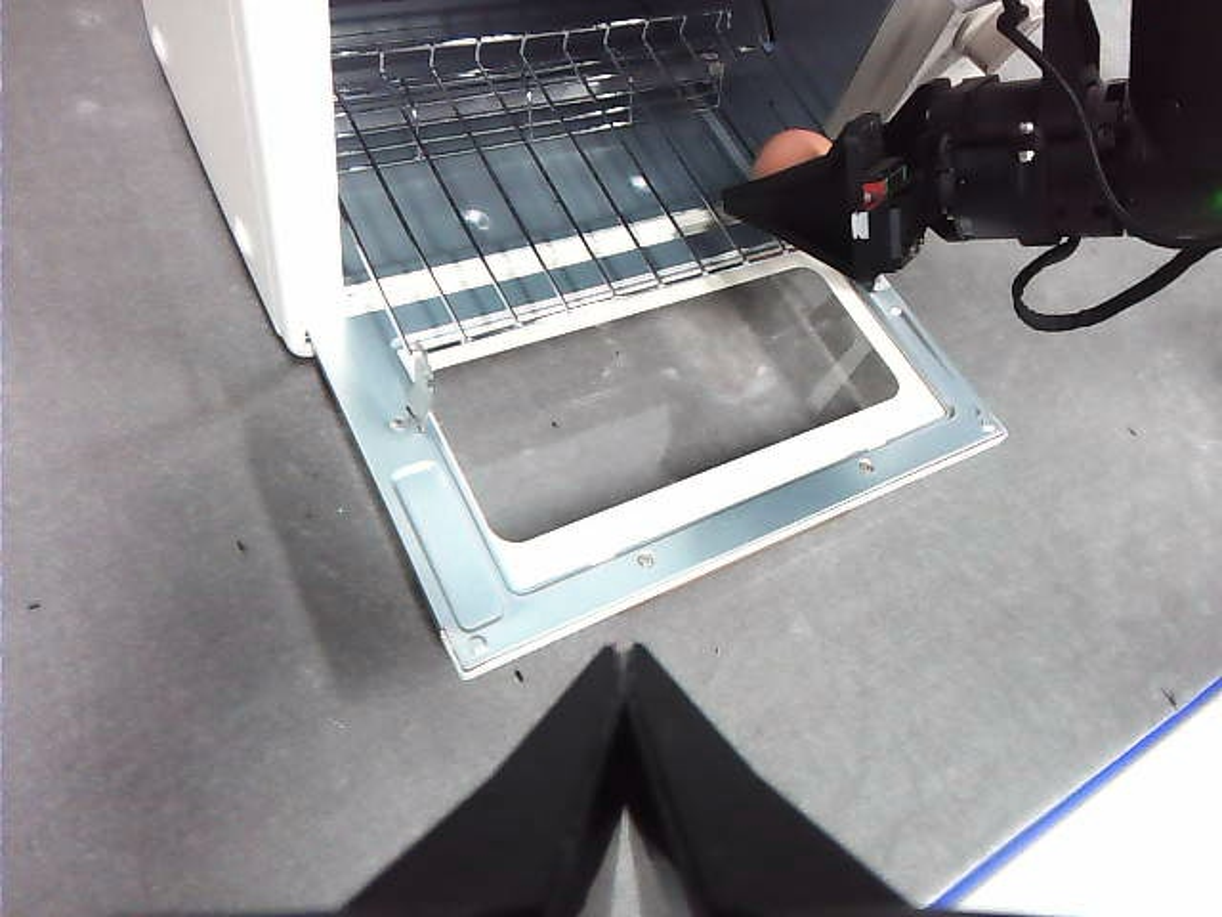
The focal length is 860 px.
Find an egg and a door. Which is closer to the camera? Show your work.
Egg: pixel (793, 153), depth ~ 42.8 cm
Door: pixel (669, 497), depth ~ 36.6 cm
Compare the depths: 36.6 < 42.8
Closer to the camera: door
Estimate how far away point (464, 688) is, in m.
0.348
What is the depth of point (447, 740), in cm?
33.7
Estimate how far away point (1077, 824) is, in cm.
38.3
